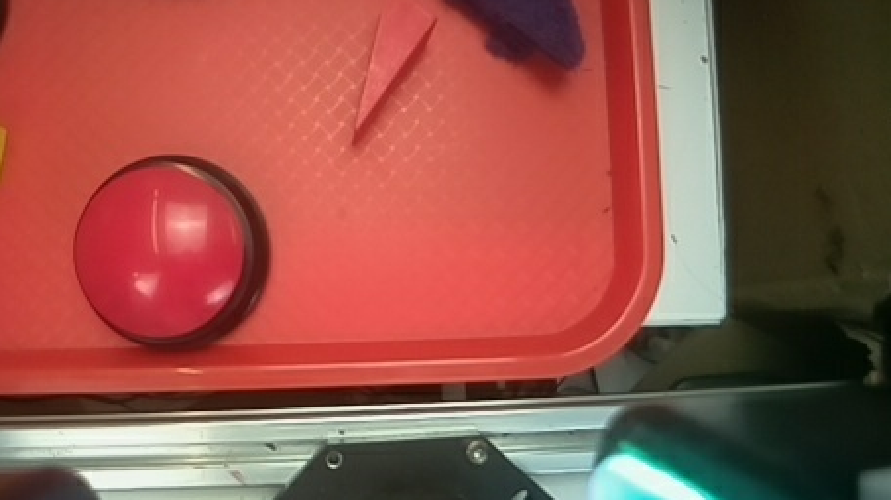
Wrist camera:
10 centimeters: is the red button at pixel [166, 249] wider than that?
nope
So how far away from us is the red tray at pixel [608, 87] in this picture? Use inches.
11.8 inches
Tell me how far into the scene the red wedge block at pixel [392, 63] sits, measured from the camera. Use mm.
277 millimeters
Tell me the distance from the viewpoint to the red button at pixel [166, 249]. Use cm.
26.2 centimeters
